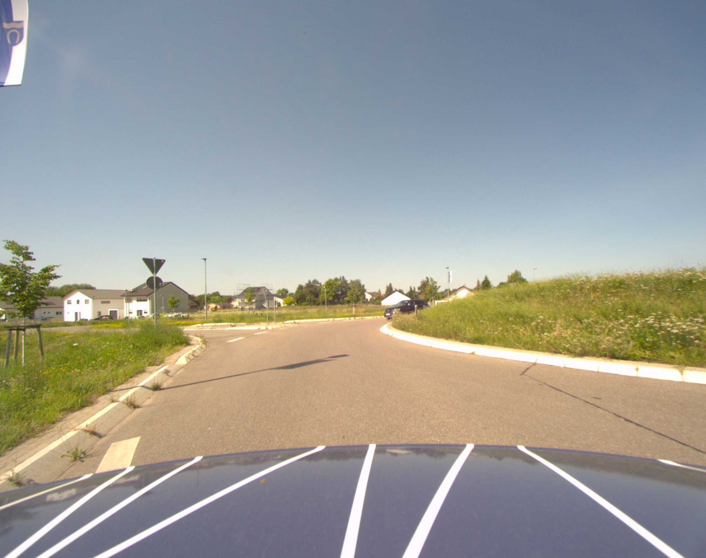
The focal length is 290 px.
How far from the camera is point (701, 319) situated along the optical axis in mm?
5228

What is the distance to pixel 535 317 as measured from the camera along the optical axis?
25.9 feet

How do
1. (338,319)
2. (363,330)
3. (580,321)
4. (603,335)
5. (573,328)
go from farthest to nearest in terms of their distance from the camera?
1. (338,319)
2. (363,330)
3. (580,321)
4. (573,328)
5. (603,335)

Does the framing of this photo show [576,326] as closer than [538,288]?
Yes

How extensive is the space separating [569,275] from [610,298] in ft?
6.68

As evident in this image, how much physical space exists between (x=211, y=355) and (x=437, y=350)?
289 inches

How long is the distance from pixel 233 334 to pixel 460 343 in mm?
13636

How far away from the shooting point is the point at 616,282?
934 centimetres

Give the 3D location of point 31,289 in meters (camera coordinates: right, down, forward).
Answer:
(-9.80, 0.35, 9.63)

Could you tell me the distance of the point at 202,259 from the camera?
3054 cm

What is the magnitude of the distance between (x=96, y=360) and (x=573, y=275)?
1684 centimetres

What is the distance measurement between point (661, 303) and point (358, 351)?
8874 mm

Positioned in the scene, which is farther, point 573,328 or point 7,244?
point 7,244

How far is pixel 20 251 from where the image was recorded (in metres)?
10.4

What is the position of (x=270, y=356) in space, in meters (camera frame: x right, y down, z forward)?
(-2.50, 2.39, 8.98)

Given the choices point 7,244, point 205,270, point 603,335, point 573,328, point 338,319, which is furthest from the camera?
point 205,270

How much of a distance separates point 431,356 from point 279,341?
724cm

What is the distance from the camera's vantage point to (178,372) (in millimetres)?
7426

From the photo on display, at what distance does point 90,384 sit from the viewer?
5404 mm

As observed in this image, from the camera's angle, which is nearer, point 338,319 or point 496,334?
point 496,334

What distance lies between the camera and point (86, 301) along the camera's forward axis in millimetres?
74979

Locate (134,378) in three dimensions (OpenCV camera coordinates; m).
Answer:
(-4.47, 2.07, 6.18)

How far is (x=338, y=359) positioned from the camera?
25.8 feet
